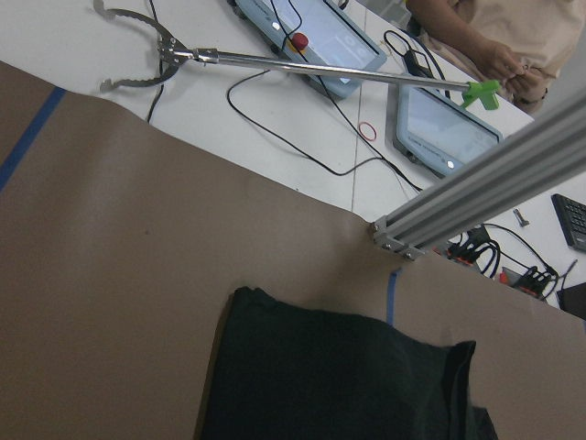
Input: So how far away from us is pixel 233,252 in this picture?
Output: 41.7 cm.
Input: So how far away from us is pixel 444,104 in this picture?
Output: 91.5 cm.
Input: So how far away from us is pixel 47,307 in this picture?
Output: 31.8 cm.
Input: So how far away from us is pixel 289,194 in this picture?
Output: 48.4 cm.
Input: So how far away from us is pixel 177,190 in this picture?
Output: 41.6 cm.
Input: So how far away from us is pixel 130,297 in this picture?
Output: 35.1 cm.
